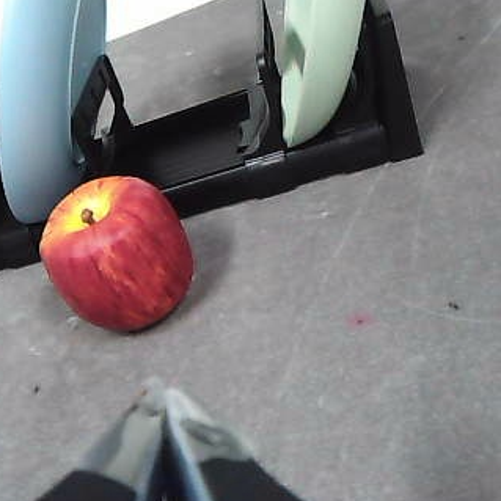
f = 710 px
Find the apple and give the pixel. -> x=117, y=253
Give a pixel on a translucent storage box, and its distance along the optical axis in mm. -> not in the image
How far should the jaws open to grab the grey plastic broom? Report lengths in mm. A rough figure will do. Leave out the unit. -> can't see any grey plastic broom
